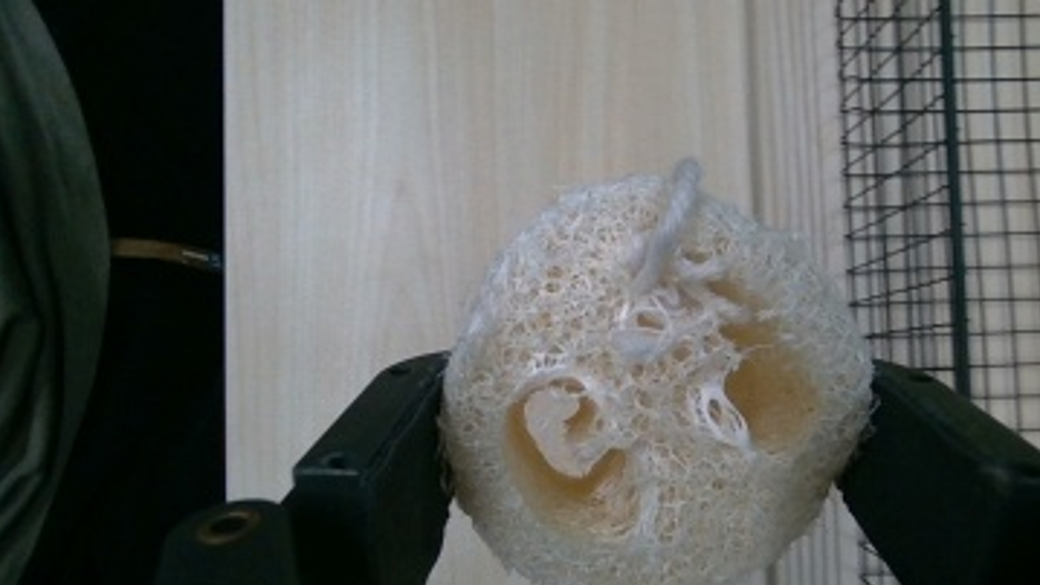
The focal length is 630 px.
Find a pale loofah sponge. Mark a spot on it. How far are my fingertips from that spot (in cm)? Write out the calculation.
Where the fingertips would meet: at (636, 383), depth ≈ 11.2 cm
Pale loofah sponge: at (659, 380), depth ≈ 7.1 cm
Ahead = object depth - fingertip depth = 7.1 - 11.2 = -4.1 cm
Right of the fingertips ≈ -0.1 cm
Down from the fingertips ≈ -0.3 cm
Total distance = √(ahead² + right² + down²) = √((-4.1)² + (-0.1)² + (-0.3)²) = 4.1 cm
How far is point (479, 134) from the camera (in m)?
0.250
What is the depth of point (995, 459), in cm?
6.5
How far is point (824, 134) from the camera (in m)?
0.254
